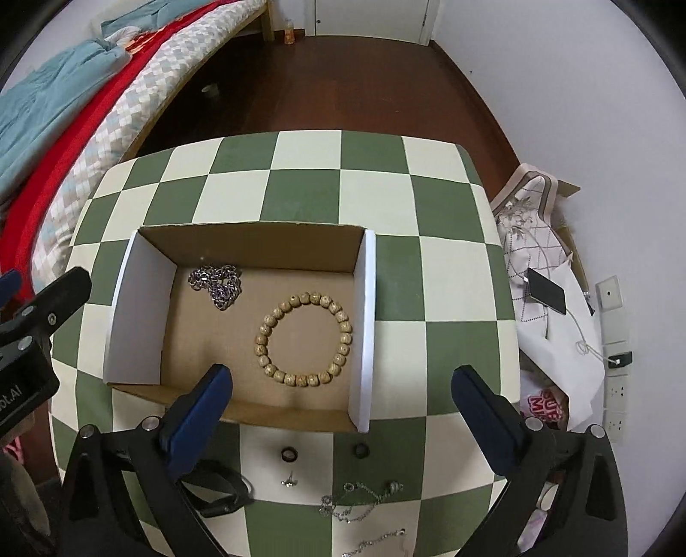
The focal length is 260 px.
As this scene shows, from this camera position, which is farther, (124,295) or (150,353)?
(150,353)

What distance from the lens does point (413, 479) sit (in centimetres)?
17.2

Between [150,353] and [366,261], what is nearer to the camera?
[366,261]

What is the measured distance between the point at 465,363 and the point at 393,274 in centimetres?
10.0

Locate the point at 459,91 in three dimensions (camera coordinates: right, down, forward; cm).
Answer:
(66.0, -111.2, 105.1)

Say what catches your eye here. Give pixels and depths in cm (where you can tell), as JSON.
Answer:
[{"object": "cardboard box", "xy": [253, 247], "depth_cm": 18.2}, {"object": "silver chain", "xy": [217, 285]}, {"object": "black band", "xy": [219, 493]}, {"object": "wooden bead bracelet", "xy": [305, 339]}]

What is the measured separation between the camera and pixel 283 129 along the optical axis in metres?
0.86

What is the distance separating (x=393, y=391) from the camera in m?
0.20

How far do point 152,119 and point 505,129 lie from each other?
1.26 m

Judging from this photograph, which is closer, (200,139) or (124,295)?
(124,295)

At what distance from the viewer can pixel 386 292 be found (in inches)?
8.60

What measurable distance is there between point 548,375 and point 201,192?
25.77 inches

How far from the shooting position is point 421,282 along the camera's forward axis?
222 millimetres

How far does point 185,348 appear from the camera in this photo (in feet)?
0.64

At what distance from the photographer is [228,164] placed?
10.10 inches

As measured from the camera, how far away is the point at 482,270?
22.9cm

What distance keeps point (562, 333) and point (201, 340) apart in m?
0.67

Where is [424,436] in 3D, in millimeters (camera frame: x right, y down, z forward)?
(67, 117, 183)
